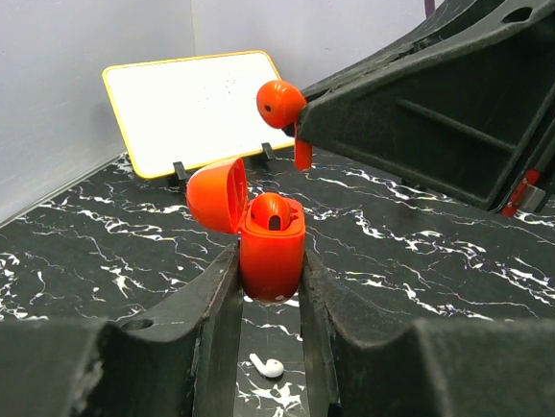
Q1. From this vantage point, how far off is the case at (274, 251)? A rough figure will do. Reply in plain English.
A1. From the lens, the case at (274, 251) is about 11 centimetres away.

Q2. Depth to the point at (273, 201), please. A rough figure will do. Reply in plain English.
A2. The point at (273, 201) lies at roughly 12 centimetres from the camera.

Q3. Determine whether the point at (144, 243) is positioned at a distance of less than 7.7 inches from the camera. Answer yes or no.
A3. No

